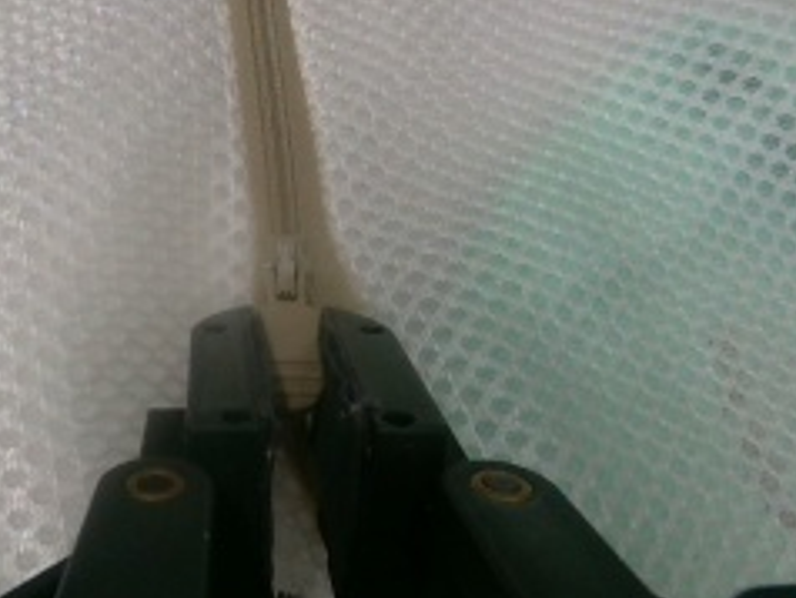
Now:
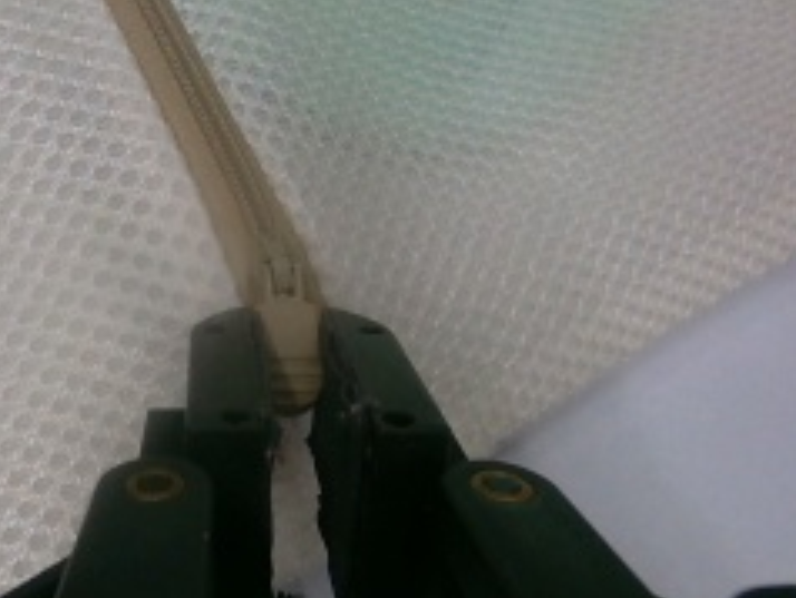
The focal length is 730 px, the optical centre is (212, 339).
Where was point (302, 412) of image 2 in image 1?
moved
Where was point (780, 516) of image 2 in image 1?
out of view
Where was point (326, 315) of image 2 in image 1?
on the gripper
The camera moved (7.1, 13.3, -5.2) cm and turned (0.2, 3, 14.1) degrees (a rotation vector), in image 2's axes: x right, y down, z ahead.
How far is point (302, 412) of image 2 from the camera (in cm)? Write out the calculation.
Match in image 1: it moved, so can't triangulate
Estimated depth: about 10.4 cm
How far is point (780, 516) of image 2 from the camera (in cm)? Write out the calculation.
Match in image 1: out of view, so can't triangulate
Estimated depth: about 14.2 cm
